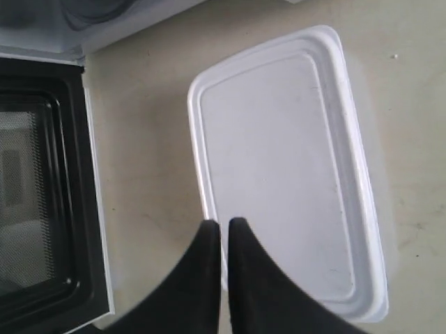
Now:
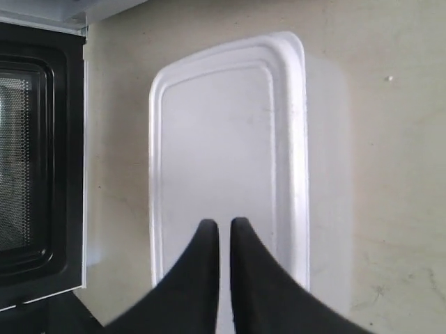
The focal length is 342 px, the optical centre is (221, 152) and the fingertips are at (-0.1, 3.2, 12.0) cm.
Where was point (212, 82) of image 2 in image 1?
[254, 76]
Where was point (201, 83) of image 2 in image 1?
[242, 79]
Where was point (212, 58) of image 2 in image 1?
[251, 56]
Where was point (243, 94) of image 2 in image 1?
[288, 80]
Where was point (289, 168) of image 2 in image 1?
[345, 129]
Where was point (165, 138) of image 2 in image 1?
[208, 135]
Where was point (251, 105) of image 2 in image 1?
[298, 87]
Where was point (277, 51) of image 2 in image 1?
[318, 39]
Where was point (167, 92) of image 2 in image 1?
[205, 93]
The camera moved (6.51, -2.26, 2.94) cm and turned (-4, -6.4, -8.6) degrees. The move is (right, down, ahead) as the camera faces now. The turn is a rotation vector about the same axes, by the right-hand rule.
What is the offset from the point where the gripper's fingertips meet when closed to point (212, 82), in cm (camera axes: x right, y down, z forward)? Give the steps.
Match in image 1: (254, 76)
Lens distortion: small
Without the rotation = (254, 76) rotated by (4, 6.4, 8.6) degrees = (307, 58)
Parallax in x = 307 - 212 = 95 px
Pixels from centre = 307 - 221 = 86 px
Depth = (focal length × move right - pixels from centre × move ahead) / parallax = (342 × 6.51 - 86 × 2.94) / 95 = (2226.42 - 252.84) / 95 = 1973.58 / 95 = 20.8 cm
Right of the camera = (x - centre x) × depth / focal length = (212 - 221) × 20.8 / 342 = -0.5 cm
Down from the camera = (y - centre y) × depth / focal length = (82 - 152) × 20.8 / 342 = -4.3 cm
From the fingertips = (right, down, depth) - fingertips = (-0.5, -4.3, 20.8) - (-0.1, 3.2, 12.0) = (-0.4, -7.5, 8.8) cm
Between the fingers? no
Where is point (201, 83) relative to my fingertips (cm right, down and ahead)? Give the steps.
Match in image 1: (242, 79)
Lens distortion: small
Without the rotation = (242, 79) rotated by (4, 6.4, 8.6) degrees = (294, 59)
Parallax in x = 294 - 201 = 93 px
Pixels from centre = 294 - 221 = 73 px
Depth = (focal length × move right - pixels from centre × move ahead) / parallax = (342 × 6.51 - 73 × 2.94) / 93 = (2226.42 - 214.62) / 93 = 2011.8 / 93 = 21.6 cm
Right of the camera = (x - centre x) × depth / focal length = (201 - 221) × 21.6 / 342 = -1.3 cm
Down from the camera = (y - centre y) × depth / focal length = (83 - 152) × 21.6 / 342 = -4.4 cm
From the fingertips = (right, down, depth) - fingertips = (-1.3, -4.4, 21.6) - (-0.1, 3.2, 12.0) = (-1.2, -7.6, 9.6) cm
Between the fingers? no
